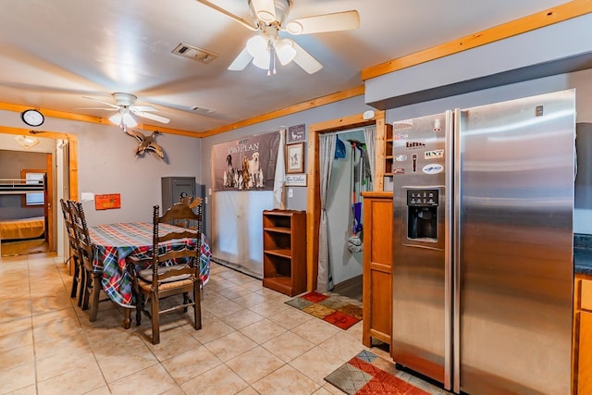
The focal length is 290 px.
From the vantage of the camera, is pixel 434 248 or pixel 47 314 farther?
pixel 47 314

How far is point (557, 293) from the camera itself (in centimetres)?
148

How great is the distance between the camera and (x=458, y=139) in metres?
1.76

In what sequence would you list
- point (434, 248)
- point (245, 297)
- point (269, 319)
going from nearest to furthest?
point (434, 248) → point (269, 319) → point (245, 297)

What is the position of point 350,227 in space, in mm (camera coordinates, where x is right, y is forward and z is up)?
(780, 4125, -427)

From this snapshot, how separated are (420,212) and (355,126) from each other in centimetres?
157

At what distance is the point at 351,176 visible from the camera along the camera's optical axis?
4.11 metres

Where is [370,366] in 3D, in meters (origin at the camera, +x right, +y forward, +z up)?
(0.56, 2.15, -1.27)

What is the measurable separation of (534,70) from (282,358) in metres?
2.73

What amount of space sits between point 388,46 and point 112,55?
230 centimetres

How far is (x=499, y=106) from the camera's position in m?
1.63

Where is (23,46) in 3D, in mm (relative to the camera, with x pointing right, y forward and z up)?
(-2150, 2258, 1190)

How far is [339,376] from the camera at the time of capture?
2037mm

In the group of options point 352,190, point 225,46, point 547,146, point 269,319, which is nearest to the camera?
point 547,146

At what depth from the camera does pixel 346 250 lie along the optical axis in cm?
411

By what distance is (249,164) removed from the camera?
455cm

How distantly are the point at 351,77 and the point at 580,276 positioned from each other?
2.32 m

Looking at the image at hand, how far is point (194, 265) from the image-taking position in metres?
2.79

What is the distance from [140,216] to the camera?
200 inches

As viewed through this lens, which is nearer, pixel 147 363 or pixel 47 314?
pixel 147 363

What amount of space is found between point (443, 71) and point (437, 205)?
3.64ft

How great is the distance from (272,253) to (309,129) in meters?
1.70

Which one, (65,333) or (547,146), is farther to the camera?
(65,333)
